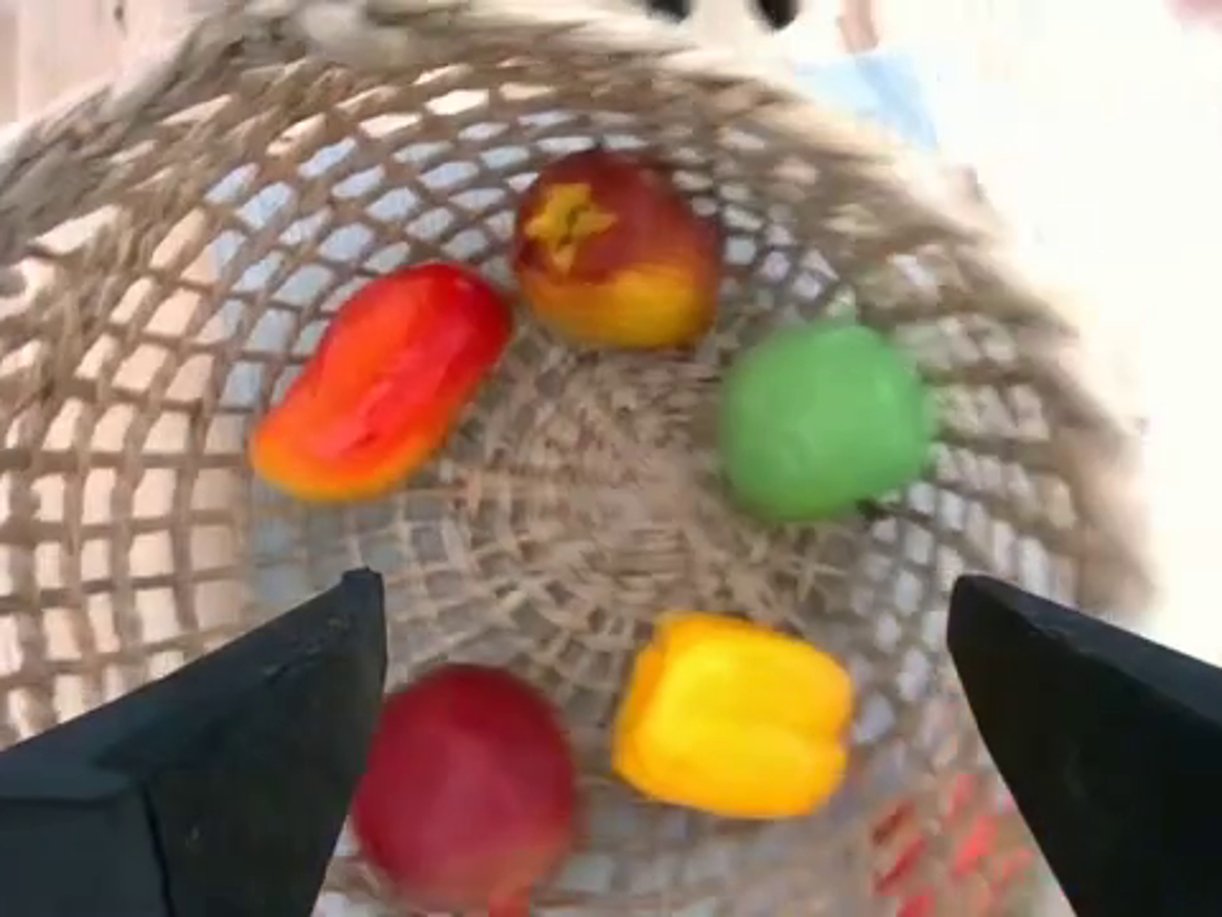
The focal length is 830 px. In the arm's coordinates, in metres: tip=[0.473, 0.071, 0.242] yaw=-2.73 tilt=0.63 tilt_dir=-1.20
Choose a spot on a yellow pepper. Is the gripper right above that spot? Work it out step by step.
Yellow pepper: pixel (737, 714)
Where the gripper would land: (611, 667)
Error right in the picture ≈ 0.040 m
Error up in the picture ≈ -0.018 m
Picture right, in the arm's axes = (cos(yaw), sin(yaw)) = (cos(-2.73), sin(-2.73)) = (-0.916, -0.400)
Picture up, in the arm's axes = (-sin(yaw), cos(yaw)) = (0.400, -0.916)
Move = error right · picture right + error up · picture up = 0.040 · (-0.916, -0.400) + (-0.018) · (0.400, -0.916) = (-0.044, 0.000) m
New position = tip + move = (0.473, 0.071) + (-0.044, 0.000) = (0.429, 0.071) m
Length of the move = √((-0.044)² + 0.000²) = 0.044 m
Lined up (within 0.02 m)? 0.044 ≥ 0.02, so no
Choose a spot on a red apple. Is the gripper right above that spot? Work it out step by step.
Red apple: pixel (464, 780)
Where the gripper would land: (611, 667)
Error right in the picture ≈ -0.048 m
Error up in the picture ≈ -0.037 m
Picture right, in the arm's axes = (cos(yaw), sin(yaw)) = (cos(-2.73), sin(-2.73)) = (-0.916, -0.400)
Picture up, in the arm's axes = (-sin(yaw), cos(yaw)) = (0.400, -0.916)
Move = error right · picture right + error up · picture up = -0.048 · (-0.916, -0.400) + (-0.037) · (0.400, -0.916) = (0.029, 0.053) m
New position = tip + move = (0.473, 0.071) + (0.029, 0.053) = (0.502, 0.124) m
Length of the move = √(0.029² + 0.053²) = 0.060 m
Lined up (within 0.02 m)? 0.060 ≥ 0.02, so no
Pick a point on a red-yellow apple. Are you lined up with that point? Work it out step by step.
Red-yellow apple: pixel (617, 248)
Where the gripper would land: (611, 667)
Error right in the picture ≈ -0.001 m
Error up in the picture ≈ 0.140 m
Picture right, in the arm's axes = (cos(yaw), sin(yaw)) = (cos(-2.73), sin(-2.73)) = (-0.916, -0.400)
Picture up, in the arm's axes = (-sin(yaw), cos(yaw)) = (0.400, -0.916)
Move = error right · picture right + error up · picture up = -0.001 · (-0.916, -0.400) + 0.140 · (0.400, -0.916) = (0.057, -0.128) m
New position = tip + move = (0.473, 0.071) + (0.057, -0.128) = (0.530, -0.057) m
Length of the move = √(0.057² + (-0.128)²) = 0.140 m
Lined up (within 0.02 m)? 0.140 ≥ 0.02, so no
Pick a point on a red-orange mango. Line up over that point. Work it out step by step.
Red-orange mango: pixel (380, 383)
Where the gripper would land: (611, 667)
Error right in the picture ≈ -0.084 m
Error up in the picture ≈ 0.095 m
Picture right, in the arm's axes = (cos(yaw), sin(yaw)) = (cos(-2.73), sin(-2.73)) = (-0.916, -0.400)
Picture up, in the arm's axes = (-sin(yaw), cos(yaw)) = (0.400, -0.916)
Move = error right · picture right + error up · picture up = -0.084 · (-0.916, -0.400) + 0.095 · (0.400, -0.916) = (0.115, -0.053) m
New position = tip + move = (0.473, 0.071) + (0.115, -0.053) = (0.588, 0.018) m
Length of the move = √(0.115² + (-0.053)²) = 0.127 m
Already lined up (within 0.02 m)? 0.127 ≥ 0.02, so no
